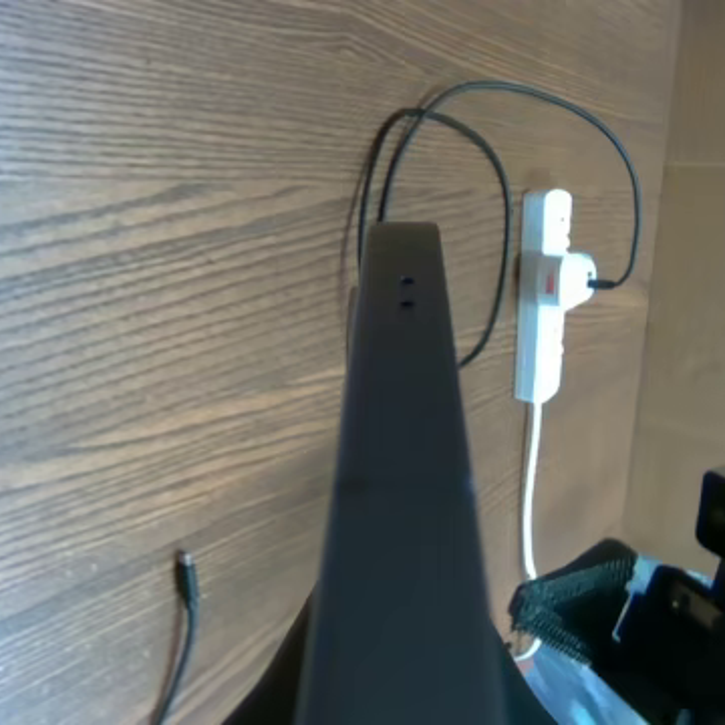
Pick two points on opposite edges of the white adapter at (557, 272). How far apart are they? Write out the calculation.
True size ~ 20.5 cm
Edge pixels: (550, 397), (562, 189)
Size in the image = sqrt((562 - 550)**2 + (397 - 189)**2) = 208 px
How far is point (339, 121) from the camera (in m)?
0.405
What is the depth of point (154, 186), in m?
0.317
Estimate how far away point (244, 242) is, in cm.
36.6
